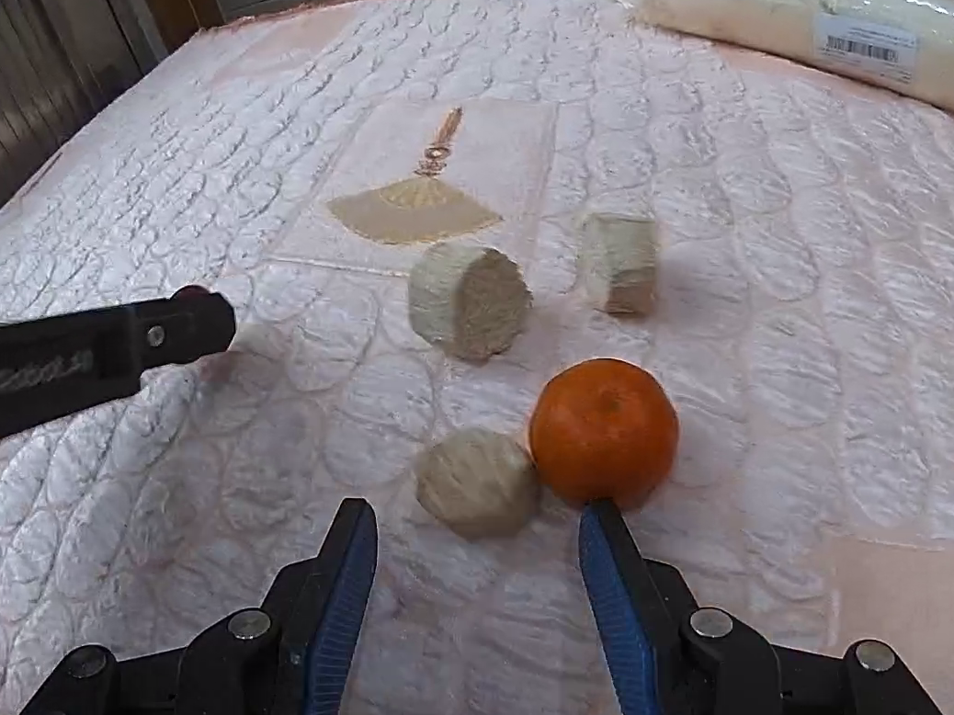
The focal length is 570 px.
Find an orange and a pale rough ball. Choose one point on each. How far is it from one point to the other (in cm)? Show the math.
Orange: at (604, 426), depth ~ 11.7 cm
Pale rough ball: at (476, 481), depth ~ 12.4 cm
Offset in the image plane ~ 3.0 cm
Depth offset = 12.4 - 11.7 = 0.7 cm
Total distance = sqrt(offset in the image plane**2 + depth offset**2) = sqrt(3.0**2 + 0.7**2) = 3.1 cm
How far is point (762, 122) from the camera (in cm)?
22.0
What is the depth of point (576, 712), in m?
0.103
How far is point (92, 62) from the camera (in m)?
0.521
